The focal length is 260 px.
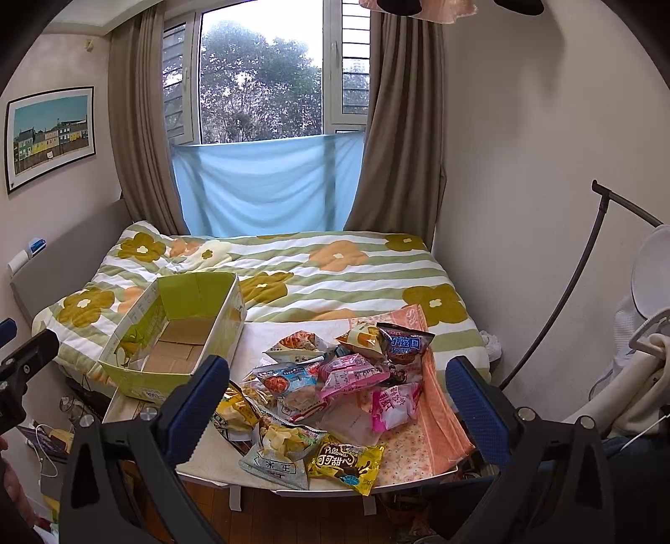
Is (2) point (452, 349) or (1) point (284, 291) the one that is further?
(1) point (284, 291)

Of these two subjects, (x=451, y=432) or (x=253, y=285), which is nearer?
(x=451, y=432)

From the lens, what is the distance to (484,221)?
42.90 inches

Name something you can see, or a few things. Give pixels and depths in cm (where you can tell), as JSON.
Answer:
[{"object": "white fan", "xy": [649, 272]}, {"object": "curved metal stand", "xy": [575, 281]}, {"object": "orange cloth", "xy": [431, 402], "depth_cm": 39.5}]

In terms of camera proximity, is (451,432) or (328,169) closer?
(451,432)

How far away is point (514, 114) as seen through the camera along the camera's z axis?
0.706 meters

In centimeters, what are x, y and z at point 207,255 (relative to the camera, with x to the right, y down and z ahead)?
(-72.6, -16.8, 131.4)

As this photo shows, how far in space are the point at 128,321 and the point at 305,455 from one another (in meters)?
0.494

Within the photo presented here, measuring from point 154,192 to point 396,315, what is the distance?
1.819m

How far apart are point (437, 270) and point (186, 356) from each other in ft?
3.578

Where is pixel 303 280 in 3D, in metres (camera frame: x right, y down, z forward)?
(-0.145, -0.024, 1.146)

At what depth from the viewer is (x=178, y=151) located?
144.0 cm

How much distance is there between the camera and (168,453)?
0.198ft

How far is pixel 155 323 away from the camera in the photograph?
565 millimetres

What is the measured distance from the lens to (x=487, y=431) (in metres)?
0.077

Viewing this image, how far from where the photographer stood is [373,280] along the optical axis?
44.67 inches

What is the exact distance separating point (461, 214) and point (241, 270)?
1.242 meters

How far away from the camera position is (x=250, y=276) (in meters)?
1.170
